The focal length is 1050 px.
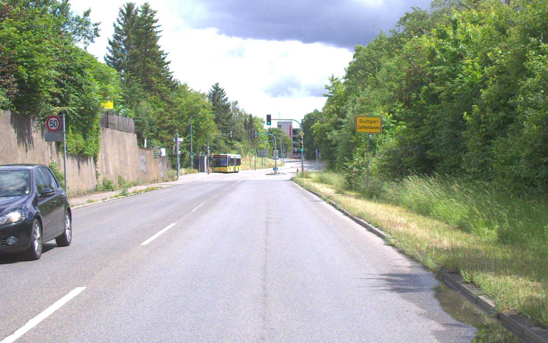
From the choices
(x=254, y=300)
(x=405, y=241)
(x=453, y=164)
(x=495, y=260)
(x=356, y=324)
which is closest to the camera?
(x=356, y=324)

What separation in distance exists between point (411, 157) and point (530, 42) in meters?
12.4

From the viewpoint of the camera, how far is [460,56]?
3718cm

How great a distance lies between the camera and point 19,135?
3625cm

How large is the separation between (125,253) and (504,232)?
7.50 metres

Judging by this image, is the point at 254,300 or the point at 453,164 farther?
the point at 453,164

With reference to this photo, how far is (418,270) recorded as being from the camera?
46.5 ft

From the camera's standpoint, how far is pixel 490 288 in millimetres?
11331

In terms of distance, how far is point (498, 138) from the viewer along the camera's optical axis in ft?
100

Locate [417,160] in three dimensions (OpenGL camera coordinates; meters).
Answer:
(5.36, 0.42, -39.28)

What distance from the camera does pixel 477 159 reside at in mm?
31395

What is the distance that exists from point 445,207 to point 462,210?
5.80ft

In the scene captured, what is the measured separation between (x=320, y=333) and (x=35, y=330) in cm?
251

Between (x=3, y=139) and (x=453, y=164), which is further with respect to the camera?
(x=453, y=164)

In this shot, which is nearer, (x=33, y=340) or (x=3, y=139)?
(x=33, y=340)

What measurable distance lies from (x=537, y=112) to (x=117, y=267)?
549 inches

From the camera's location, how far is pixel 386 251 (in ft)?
56.1

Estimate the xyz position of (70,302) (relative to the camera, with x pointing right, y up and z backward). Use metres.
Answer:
(-2.12, -1.36, -10.98)

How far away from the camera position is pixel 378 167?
44.9 m

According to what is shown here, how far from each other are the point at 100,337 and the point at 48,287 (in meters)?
3.67

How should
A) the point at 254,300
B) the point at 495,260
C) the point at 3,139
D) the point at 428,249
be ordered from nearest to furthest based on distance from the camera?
the point at 254,300 → the point at 495,260 → the point at 428,249 → the point at 3,139

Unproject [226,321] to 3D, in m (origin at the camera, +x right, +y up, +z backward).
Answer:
(-0.44, -1.38, -9.79)

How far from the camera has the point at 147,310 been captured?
10.6 metres
